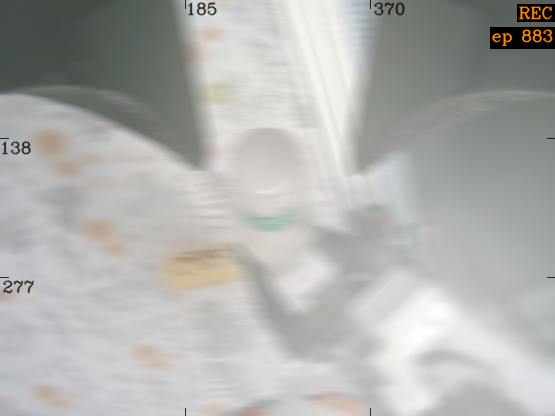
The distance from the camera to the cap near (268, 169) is 17.3 cm.
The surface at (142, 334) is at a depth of 63.1 cm.
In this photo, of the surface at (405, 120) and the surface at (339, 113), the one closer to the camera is the surface at (405, 120).
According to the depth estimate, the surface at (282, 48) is 49.0 cm from the camera.
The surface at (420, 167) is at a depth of 59.7 cm.
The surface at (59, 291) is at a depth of 57.3 cm.
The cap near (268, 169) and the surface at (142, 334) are 57.7 cm apart.
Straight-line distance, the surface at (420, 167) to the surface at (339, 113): 18.1 cm.
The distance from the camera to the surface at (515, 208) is 66.5 cm.
